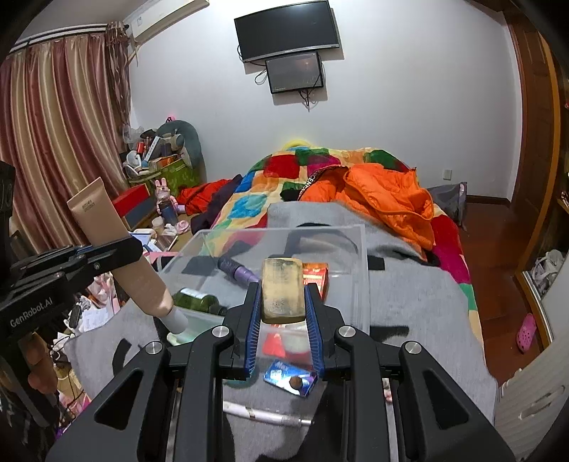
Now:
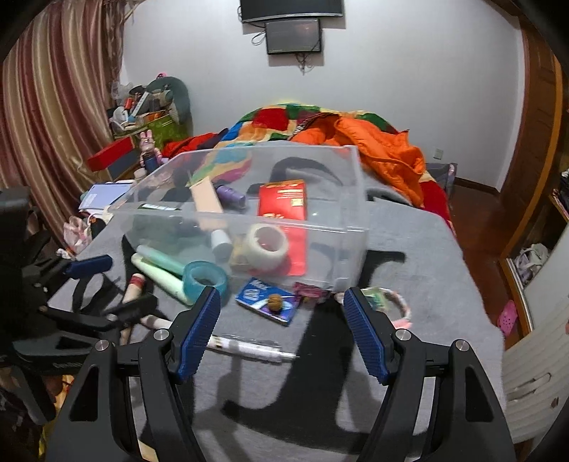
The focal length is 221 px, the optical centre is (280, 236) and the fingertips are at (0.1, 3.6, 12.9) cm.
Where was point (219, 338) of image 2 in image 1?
[252, 410]
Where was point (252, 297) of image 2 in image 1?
[276, 377]
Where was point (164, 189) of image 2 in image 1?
[185, 258]
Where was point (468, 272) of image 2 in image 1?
[469, 328]
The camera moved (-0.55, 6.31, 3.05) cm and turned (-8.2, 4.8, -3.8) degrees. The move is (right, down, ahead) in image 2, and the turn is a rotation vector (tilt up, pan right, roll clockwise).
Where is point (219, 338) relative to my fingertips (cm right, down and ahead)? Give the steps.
In image 1: (252, 410)
Lens distortion: too large to triangulate
Depth: about 14.7 cm
Right of the camera: about -4.5 cm
Down from the camera: about 7.6 cm
From the fingertips = (right, down, depth) - fingertips = (-4.5, 7.6, 14.7) - (0.1, 3.6, 12.9) = (-4.6, 4.0, 1.8) cm
Would the fingertips close on that exact spot? no
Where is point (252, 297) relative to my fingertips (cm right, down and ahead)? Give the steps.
In image 1: (276, 377)
Lens distortion: too large to triangulate
Depth: about 17.7 cm
Right of the camera: about -2.3 cm
Down from the camera: about 5.1 cm
From the fingertips = (right, down, depth) - fingertips = (-2.3, 5.1, 17.7) - (0.1, 3.6, 12.9) = (-2.4, 1.5, 4.8) cm
Would the fingertips close on that exact spot? no
